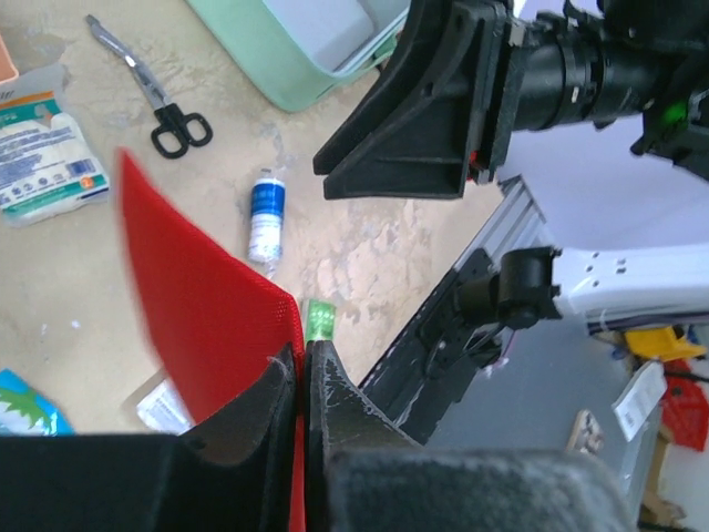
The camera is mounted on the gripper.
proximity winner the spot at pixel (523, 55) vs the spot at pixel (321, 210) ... the spot at pixel (523, 55)
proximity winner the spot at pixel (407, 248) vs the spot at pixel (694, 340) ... the spot at pixel (407, 248)
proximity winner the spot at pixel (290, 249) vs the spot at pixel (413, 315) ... the spot at pixel (290, 249)
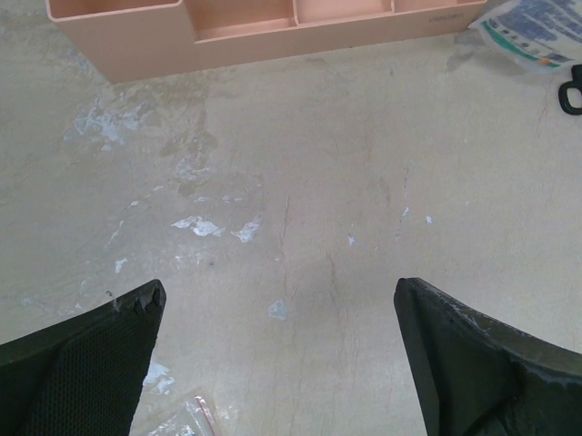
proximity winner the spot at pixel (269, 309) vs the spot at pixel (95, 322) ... the spot at pixel (95, 322)
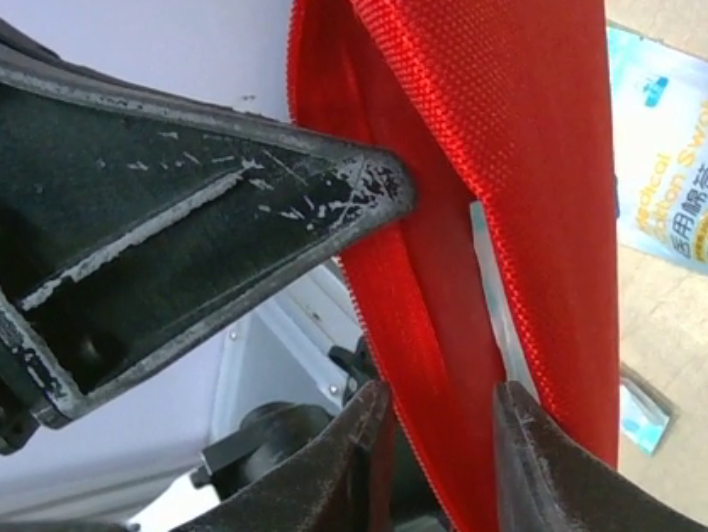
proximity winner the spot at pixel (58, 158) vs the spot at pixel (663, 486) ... the spot at pixel (58, 158)
